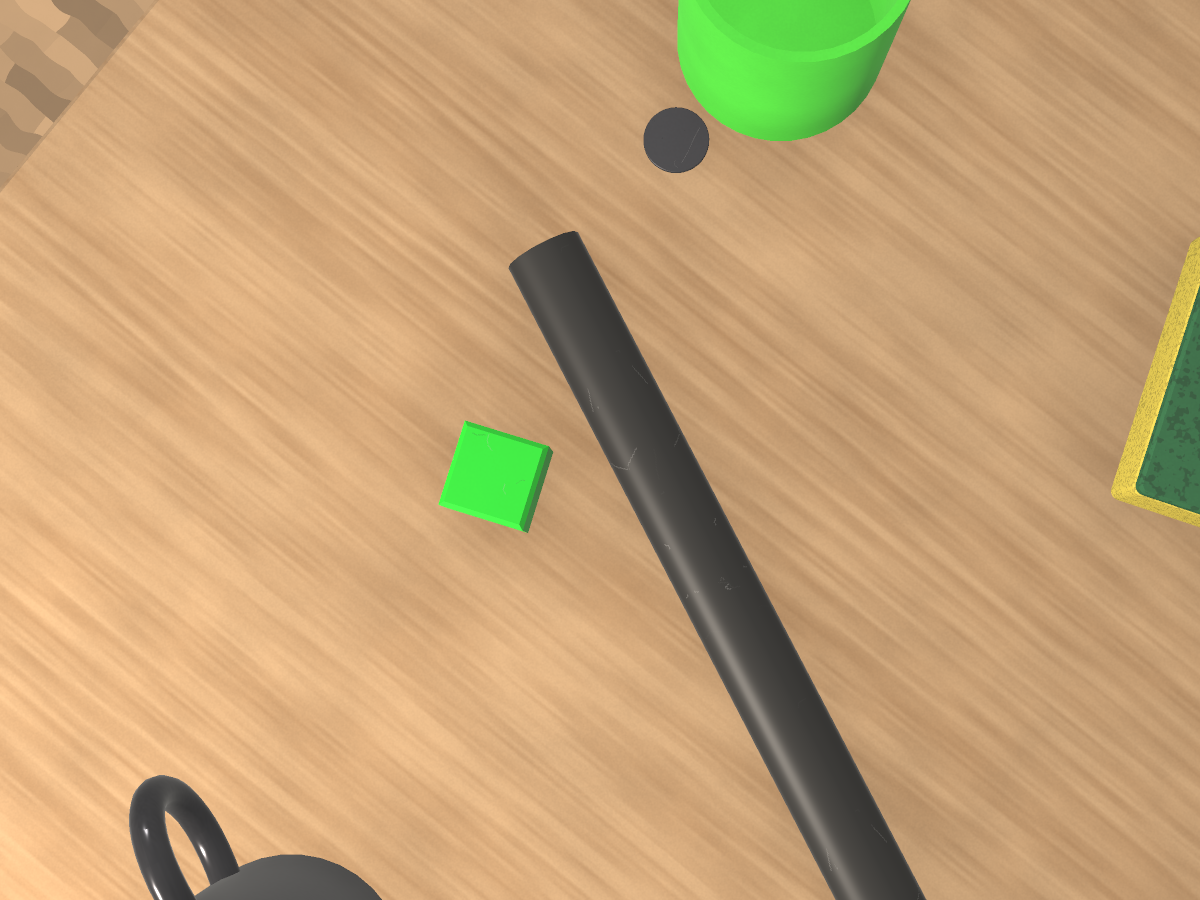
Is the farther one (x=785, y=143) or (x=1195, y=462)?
(x=785, y=143)

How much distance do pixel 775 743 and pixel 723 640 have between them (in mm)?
35

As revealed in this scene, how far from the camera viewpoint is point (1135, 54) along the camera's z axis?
0.602 meters

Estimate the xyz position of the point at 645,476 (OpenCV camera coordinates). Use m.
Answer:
(0.014, 0.008, 0.572)

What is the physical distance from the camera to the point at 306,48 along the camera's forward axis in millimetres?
610

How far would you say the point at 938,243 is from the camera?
59.9 centimetres

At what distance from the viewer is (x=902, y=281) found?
23.58 inches

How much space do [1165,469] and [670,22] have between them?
0.701 ft

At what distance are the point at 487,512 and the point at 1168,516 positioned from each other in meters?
0.216

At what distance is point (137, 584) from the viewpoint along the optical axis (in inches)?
23.58

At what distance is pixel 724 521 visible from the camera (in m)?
0.576

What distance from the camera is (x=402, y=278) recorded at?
0.604 m

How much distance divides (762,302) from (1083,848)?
20.1 cm

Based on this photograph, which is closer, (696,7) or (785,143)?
(696,7)

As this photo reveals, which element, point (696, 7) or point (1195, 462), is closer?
point (696, 7)

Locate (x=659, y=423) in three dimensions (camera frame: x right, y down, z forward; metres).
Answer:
(0.018, -0.008, 0.574)

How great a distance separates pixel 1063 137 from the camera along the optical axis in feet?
1.971
